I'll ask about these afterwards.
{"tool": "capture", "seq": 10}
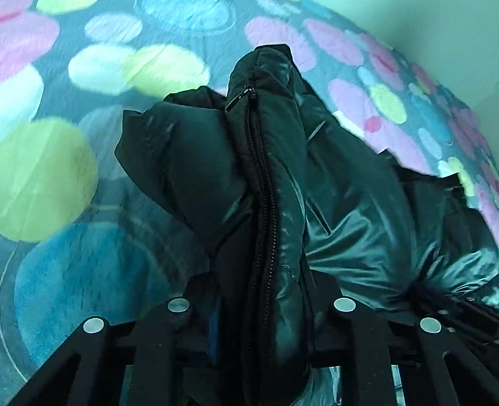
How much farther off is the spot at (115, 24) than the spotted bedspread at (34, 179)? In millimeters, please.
116 millimeters
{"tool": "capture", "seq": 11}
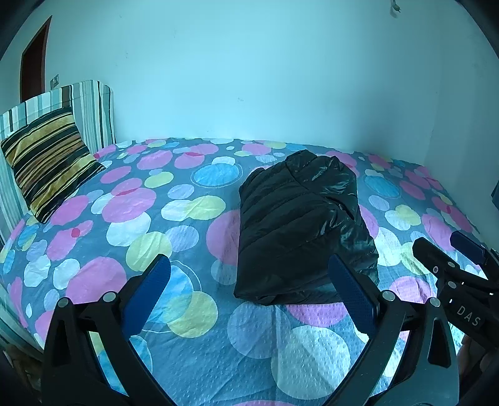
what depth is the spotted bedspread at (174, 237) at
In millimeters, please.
374 millimeters
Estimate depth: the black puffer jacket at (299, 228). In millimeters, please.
230 millimeters
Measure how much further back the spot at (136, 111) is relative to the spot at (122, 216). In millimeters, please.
422 millimeters
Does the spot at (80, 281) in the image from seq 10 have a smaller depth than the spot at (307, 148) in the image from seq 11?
Yes
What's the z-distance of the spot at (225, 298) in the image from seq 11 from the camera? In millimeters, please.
266 millimeters
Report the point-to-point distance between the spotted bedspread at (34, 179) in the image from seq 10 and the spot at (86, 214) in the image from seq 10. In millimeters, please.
52 millimeters
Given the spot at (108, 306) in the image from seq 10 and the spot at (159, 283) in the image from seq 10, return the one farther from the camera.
The spot at (159, 283) in the image from seq 10
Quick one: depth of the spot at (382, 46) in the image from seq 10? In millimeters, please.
651 millimeters
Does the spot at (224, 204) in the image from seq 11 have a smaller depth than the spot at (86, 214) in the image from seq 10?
No
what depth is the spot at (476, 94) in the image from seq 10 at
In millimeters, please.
827 millimeters
